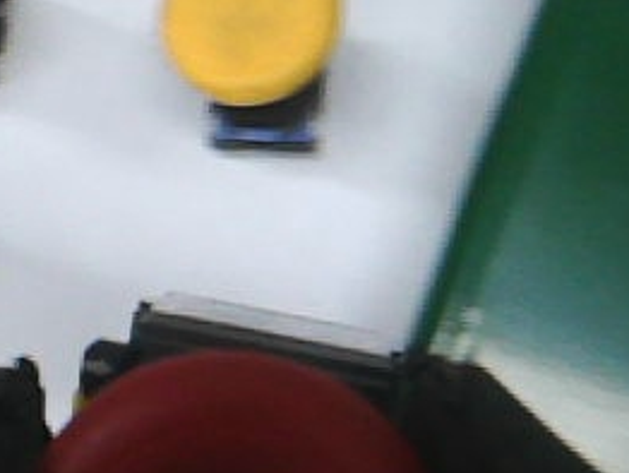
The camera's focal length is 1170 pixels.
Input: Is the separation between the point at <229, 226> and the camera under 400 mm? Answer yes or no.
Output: Yes.
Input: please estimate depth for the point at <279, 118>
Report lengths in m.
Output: 0.276 m or so.
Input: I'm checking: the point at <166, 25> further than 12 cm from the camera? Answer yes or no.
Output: Yes.
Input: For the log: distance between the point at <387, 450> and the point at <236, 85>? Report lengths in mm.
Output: roughly 140 mm
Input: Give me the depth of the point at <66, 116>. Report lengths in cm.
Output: Roughly 31.4 cm from the viewpoint.
